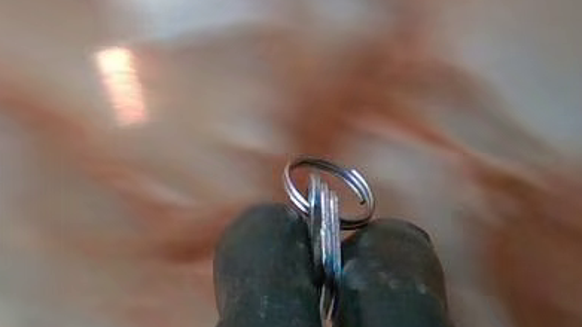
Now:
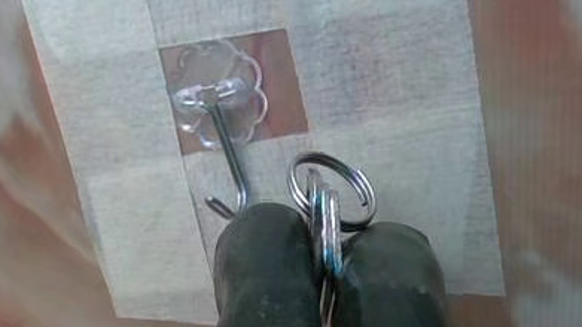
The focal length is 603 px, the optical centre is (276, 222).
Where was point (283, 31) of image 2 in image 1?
out of view
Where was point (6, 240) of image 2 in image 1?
out of view
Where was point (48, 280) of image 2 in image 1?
[44, 3]
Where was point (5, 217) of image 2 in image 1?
out of view
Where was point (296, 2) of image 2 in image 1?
out of view
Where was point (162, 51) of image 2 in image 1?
out of view
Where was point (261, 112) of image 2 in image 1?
out of view
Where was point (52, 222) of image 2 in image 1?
out of view
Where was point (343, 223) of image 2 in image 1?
moved
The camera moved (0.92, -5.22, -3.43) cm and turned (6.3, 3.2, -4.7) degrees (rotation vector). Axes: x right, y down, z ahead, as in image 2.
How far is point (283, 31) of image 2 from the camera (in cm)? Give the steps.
Match in image 1: out of view, so can't triangulate
Depth ≈ 11.1 cm
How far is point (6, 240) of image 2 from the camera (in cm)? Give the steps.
Match in image 1: out of view, so can't triangulate
Depth ≈ 16.2 cm
